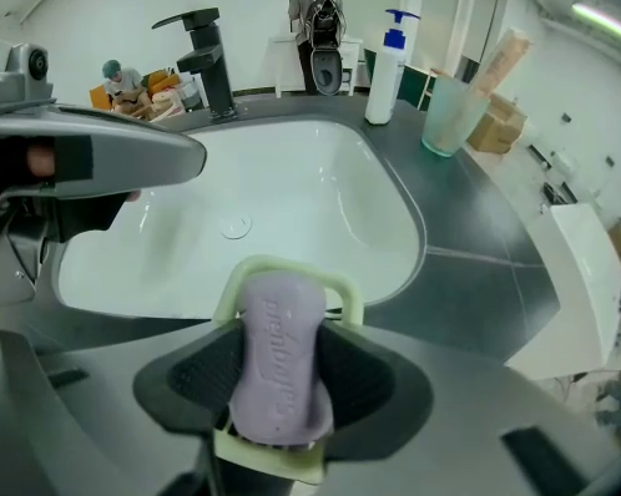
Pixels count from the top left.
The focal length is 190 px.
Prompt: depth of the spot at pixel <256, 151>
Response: 26.6 cm

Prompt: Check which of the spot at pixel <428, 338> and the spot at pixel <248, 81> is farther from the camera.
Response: the spot at pixel <248, 81>

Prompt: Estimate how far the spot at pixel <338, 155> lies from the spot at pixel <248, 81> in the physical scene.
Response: 271.9 cm

